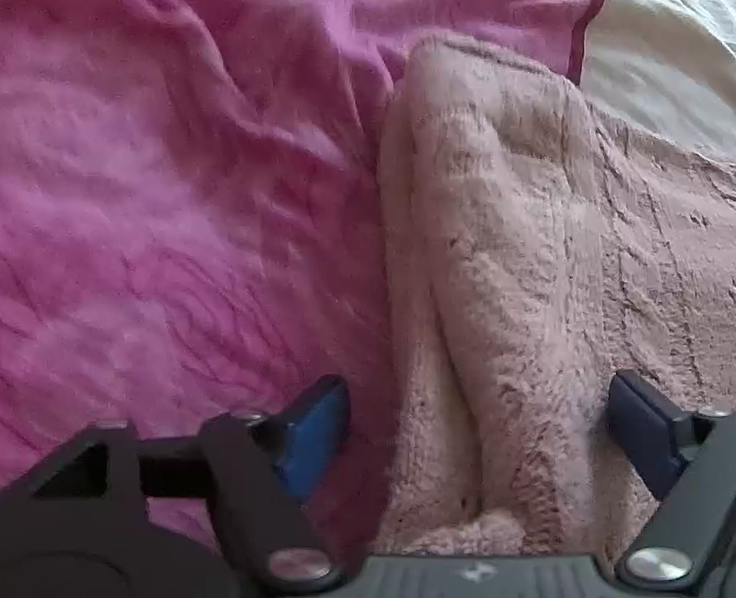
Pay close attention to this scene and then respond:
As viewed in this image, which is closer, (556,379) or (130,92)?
(556,379)

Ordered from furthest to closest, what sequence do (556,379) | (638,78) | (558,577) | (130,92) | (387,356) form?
(638,78) > (130,92) > (387,356) > (556,379) > (558,577)

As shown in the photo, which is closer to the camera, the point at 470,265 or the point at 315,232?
the point at 470,265

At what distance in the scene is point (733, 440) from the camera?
8.2cm

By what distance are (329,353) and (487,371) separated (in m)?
0.053

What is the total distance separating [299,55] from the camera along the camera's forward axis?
22.6 centimetres

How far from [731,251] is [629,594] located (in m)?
0.185

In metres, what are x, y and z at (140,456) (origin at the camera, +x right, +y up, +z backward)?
(-0.037, -0.025, -0.091)

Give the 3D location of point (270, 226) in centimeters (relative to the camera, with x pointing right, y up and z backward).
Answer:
(-3.2, 2.3, -19.9)

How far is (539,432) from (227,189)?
0.423 feet

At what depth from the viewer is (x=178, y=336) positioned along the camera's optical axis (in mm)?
165

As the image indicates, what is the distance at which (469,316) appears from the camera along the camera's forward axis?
0.498 ft

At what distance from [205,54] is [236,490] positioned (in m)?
0.185

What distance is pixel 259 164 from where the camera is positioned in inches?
8.22

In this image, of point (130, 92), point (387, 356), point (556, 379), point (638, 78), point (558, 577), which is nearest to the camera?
point (558, 577)

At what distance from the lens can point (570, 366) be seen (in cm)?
14.7

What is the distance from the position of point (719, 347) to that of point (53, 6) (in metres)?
0.279

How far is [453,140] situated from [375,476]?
0.327ft

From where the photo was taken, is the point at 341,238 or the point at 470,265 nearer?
the point at 470,265

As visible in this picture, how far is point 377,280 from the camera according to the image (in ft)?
0.658

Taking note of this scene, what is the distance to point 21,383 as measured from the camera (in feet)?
0.464

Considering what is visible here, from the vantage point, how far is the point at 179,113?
21.1cm

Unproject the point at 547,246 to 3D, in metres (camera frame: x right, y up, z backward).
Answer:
(0.052, 0.015, -0.174)
